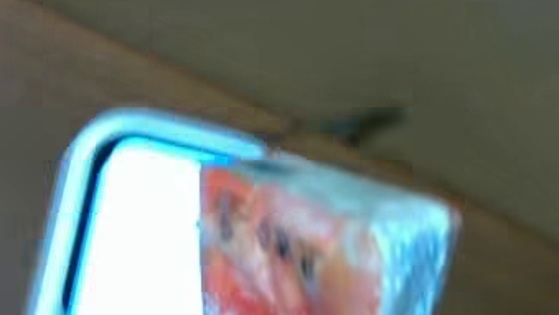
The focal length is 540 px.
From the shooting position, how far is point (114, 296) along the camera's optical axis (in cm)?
20.6

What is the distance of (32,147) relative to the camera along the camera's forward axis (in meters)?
0.294

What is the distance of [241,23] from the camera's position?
297mm

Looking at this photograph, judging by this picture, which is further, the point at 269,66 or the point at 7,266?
the point at 269,66

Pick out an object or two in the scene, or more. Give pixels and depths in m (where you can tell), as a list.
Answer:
- glowing white scanner window [129, 253]
- red-orange packet [302, 292]: 0.097 m

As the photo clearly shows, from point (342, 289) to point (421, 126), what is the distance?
0.256 metres

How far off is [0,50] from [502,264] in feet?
1.147

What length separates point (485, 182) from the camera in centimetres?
36.1

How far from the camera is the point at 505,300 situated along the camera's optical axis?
36.5 cm

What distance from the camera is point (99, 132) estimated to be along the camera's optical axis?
216 millimetres

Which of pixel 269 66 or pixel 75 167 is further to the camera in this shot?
pixel 269 66

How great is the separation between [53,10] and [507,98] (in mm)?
262

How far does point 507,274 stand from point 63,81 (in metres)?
0.321

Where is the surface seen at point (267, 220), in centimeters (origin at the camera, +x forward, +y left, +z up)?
(10.5, 0.2, -1.2)

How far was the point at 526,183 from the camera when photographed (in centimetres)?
35.1

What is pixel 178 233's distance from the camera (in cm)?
21.7

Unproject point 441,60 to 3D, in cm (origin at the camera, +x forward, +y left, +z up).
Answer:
(27.9, -8.6, 5.2)
